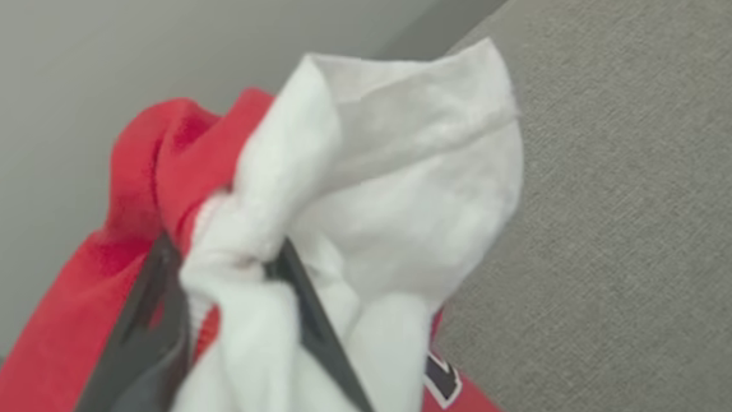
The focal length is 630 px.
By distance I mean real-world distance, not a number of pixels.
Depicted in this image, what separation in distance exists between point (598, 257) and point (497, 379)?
8.1 centimetres

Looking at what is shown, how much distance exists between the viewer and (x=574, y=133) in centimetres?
39.3

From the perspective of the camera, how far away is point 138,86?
0.508m

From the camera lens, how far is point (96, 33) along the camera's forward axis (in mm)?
450

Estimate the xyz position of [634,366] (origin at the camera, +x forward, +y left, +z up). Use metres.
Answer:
(0.324, -0.120, -0.074)

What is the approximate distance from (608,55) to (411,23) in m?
0.303

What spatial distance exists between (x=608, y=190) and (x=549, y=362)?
99 millimetres

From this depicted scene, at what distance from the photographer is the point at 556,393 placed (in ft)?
1.065

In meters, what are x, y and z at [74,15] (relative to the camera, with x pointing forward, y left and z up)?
(0.428, 0.213, 0.144)

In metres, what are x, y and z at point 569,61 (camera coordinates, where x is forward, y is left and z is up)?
(0.424, -0.120, 0.088)

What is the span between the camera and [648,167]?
371 millimetres

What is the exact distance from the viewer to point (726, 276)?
0.336m

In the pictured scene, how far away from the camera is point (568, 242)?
0.360 meters

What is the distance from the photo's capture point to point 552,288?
350mm

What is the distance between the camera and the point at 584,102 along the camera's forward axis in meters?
0.403

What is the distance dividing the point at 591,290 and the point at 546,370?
4.7 centimetres
